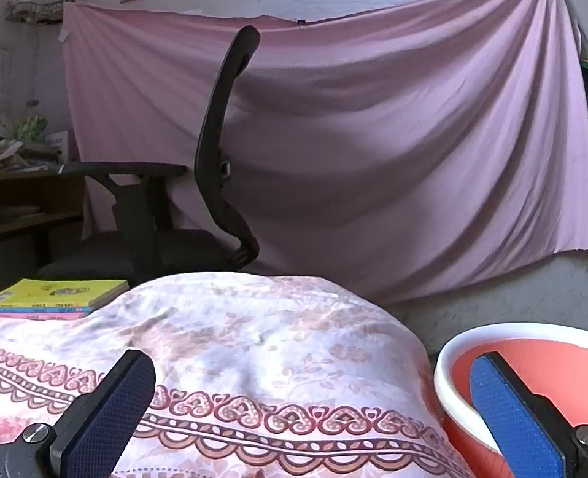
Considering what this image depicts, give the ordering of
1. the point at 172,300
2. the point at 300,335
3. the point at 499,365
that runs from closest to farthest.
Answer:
the point at 499,365 → the point at 300,335 → the point at 172,300

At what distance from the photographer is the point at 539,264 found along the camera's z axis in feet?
3.937

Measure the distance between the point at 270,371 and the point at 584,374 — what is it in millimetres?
399

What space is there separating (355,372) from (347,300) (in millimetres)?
165

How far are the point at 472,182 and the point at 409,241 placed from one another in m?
0.290

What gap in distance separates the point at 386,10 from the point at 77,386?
50.18 inches

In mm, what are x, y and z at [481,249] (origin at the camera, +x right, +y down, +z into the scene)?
(630, 35, 1161)

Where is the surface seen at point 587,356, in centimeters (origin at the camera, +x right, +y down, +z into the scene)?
(37.2, 14.8, 35.5)

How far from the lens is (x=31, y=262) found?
1224mm

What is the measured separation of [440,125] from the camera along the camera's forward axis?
43.32 inches

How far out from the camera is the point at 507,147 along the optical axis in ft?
3.546

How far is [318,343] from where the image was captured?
0.325m

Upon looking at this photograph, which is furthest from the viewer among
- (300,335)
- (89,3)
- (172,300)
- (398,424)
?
(89,3)

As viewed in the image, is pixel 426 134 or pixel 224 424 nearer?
pixel 224 424

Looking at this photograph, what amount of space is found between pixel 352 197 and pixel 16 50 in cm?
141.5

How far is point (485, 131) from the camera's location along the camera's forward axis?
3.626 feet

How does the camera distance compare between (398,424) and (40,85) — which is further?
(40,85)

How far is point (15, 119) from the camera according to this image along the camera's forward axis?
108.2cm

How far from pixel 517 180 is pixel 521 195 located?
0.052 metres

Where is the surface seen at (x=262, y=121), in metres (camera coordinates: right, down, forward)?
(-0.101, -0.369, 1.146)

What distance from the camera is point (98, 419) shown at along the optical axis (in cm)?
7.4

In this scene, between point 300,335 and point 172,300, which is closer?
point 300,335

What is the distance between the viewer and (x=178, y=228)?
1.174 metres
